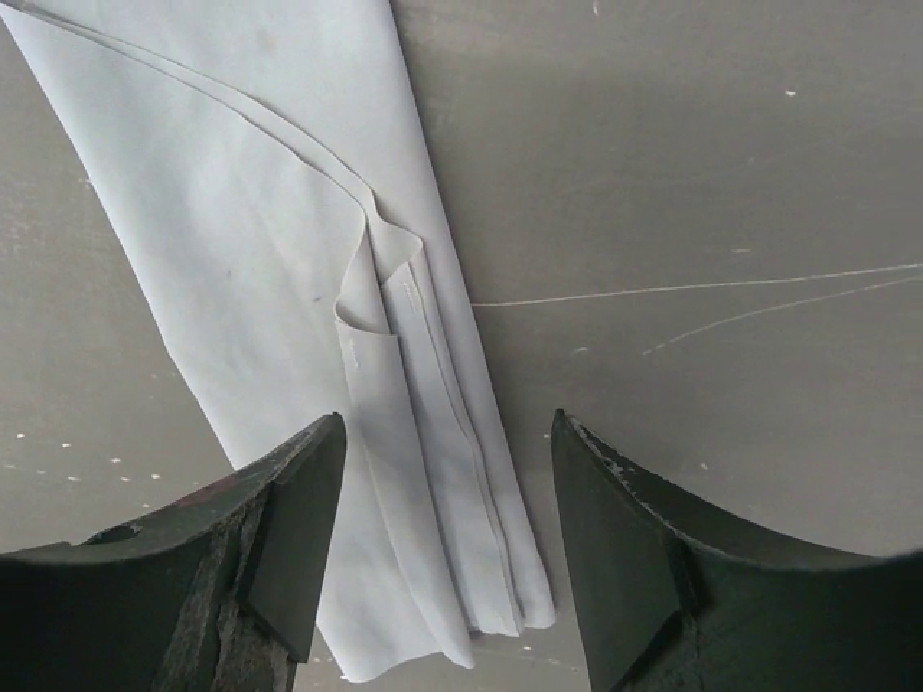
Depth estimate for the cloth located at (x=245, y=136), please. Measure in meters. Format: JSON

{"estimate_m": 0.134}

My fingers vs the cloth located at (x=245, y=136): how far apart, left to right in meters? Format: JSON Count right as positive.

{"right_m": -0.047}

